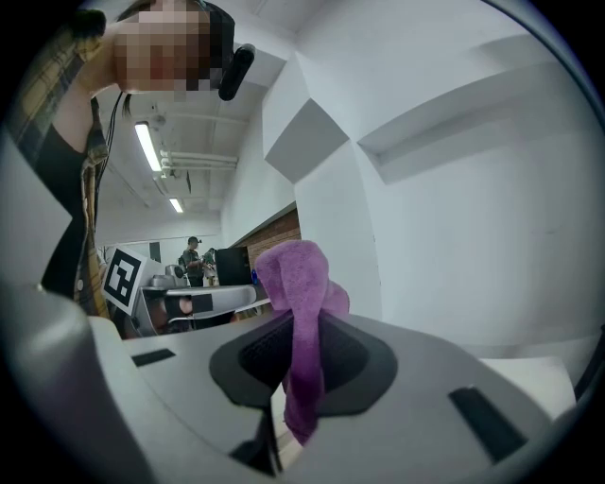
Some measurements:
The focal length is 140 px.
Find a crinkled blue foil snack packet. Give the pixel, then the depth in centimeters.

not in this picture

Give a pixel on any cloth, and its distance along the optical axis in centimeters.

(302,284), 9.9 cm

